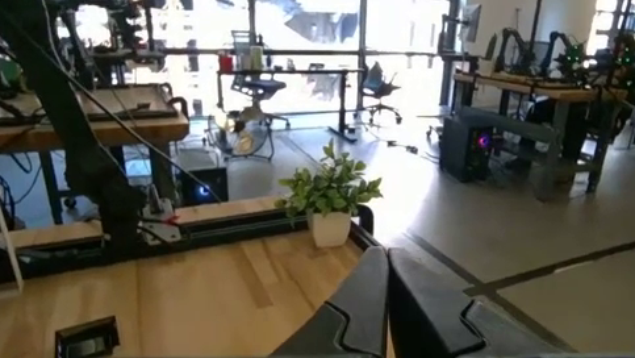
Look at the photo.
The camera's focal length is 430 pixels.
[INFO] distance camera to pixel (0, 307): 0.59 m.
[INFO] pixel (491, 173) depth value: 3.81 m.
[INFO] camera-to-pixel (263, 33) distance: 4.69 m.
[INFO] pixel (491, 173) → pixel (0, 307) length: 3.81 m.
